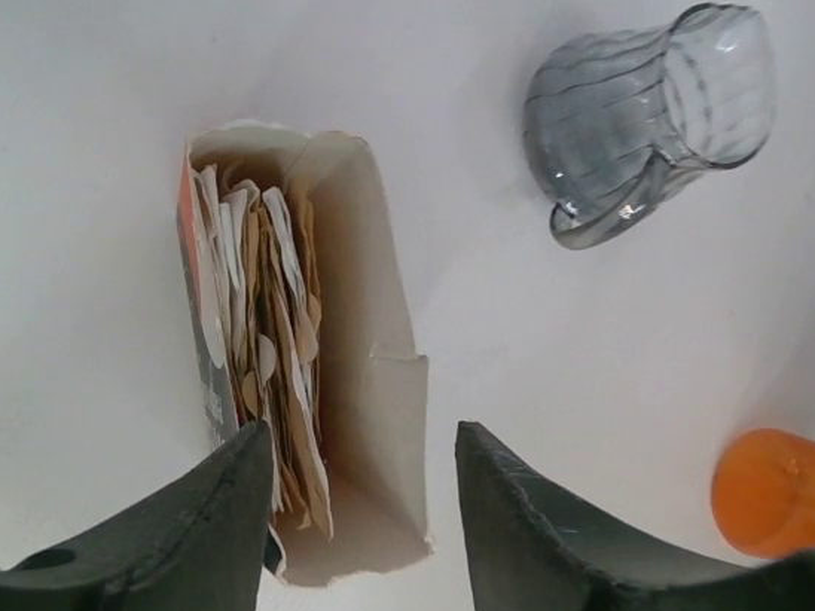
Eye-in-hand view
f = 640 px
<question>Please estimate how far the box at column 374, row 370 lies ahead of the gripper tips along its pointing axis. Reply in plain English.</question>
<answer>Along the gripper's pointing direction, the box at column 374, row 370 lies ahead of the fingertips by 5.8 centimeters.</answer>
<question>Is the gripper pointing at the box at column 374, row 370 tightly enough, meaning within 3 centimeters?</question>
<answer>No.</answer>
